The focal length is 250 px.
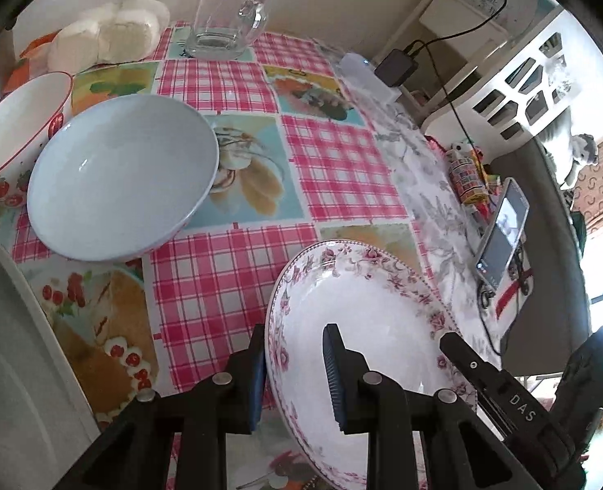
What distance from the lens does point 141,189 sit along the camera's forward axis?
0.128 meters

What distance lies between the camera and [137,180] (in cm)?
12.8

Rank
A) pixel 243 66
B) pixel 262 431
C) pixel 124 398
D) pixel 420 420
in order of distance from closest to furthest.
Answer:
pixel 420 420, pixel 124 398, pixel 262 431, pixel 243 66

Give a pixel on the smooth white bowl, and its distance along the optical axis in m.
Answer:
(123, 178), 0.124 m

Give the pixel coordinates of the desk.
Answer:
(229, 272)

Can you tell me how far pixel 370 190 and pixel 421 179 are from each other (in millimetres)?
116

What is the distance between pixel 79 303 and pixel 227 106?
211 millimetres

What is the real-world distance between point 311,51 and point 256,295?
0.414 m

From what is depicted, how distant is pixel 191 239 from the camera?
15.7 centimetres

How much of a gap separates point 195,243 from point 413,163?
0.303 meters

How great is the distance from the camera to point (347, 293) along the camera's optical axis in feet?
0.598

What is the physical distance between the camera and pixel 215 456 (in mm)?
41

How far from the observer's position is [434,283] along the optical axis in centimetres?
24.3

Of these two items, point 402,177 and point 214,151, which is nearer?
point 214,151

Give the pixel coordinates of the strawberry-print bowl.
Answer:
(12,129)

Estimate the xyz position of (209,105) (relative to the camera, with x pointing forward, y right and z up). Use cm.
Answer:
(20.3, -8.6, 13.6)

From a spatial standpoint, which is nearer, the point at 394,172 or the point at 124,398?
the point at 124,398

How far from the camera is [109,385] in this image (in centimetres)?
10.0

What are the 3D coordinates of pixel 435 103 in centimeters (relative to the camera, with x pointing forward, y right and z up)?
(39.3, 26.7, 28.9)

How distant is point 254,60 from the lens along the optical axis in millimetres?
271
